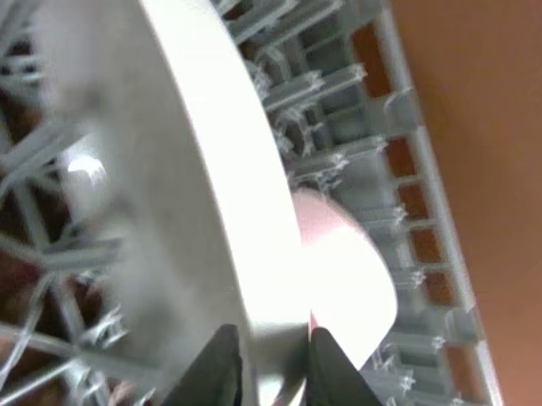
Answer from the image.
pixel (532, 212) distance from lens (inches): 15.0
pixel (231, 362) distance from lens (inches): 3.0
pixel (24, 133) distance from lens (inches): 9.0
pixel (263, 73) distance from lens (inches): 14.6
